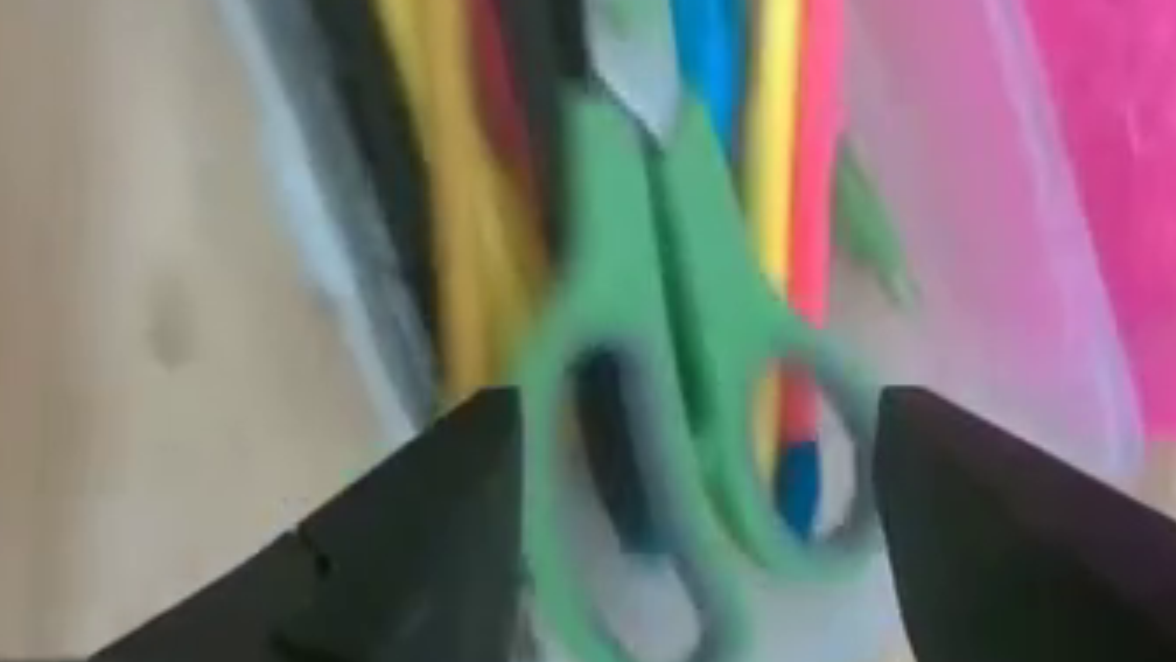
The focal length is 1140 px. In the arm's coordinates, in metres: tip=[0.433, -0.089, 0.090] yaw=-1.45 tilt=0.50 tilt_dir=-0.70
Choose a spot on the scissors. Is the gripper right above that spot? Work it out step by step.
Scissors: at (666, 302)
Where the gripper would land: (482, 344)
Error right in the picture ≈ 0.029 m
Error up in the picture ≈ 0.006 m
Picture right, in the arm's axes = (cos(yaw), sin(yaw)) = (cos(-1.45), sin(-1.45)) = (0.121, -0.993)
Picture up, in the arm's axes = (-sin(yaw), cos(yaw)) = (0.993, 0.121)
Move = error right * picture right + error up * picture up = 0.029 * (0.121, -0.993) + 0.006 * (0.993, 0.121) = (0.009, -0.028) m
Goal = tip + move = (0.433, -0.089) + (0.009, -0.028) = (0.442, -0.117) m
Length of the move = sqrt(0.009^2 + (-0.028)^2) = 0.029 m
Lined up (within 0.02 m)? 0.029 >= 0.02, so no
